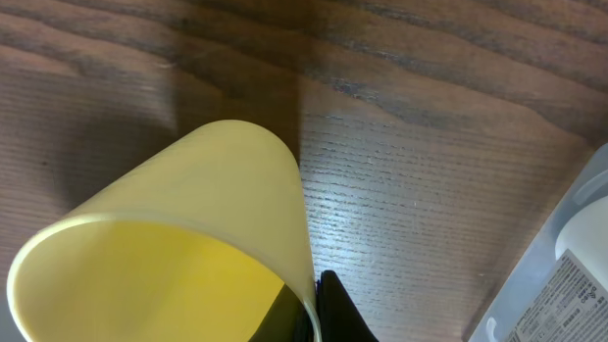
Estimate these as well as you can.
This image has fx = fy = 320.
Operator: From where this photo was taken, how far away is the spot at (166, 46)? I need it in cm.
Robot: Somewhere near 12.4 centimeters.
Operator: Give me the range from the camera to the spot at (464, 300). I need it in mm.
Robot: About 189 millimeters.
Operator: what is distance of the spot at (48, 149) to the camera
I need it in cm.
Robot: 14.8 centimeters.
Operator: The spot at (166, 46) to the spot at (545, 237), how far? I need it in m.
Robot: 0.197 meters
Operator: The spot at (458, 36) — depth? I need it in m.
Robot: The camera is 0.119 meters from the spot at (458, 36).
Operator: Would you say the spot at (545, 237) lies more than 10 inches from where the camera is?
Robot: No
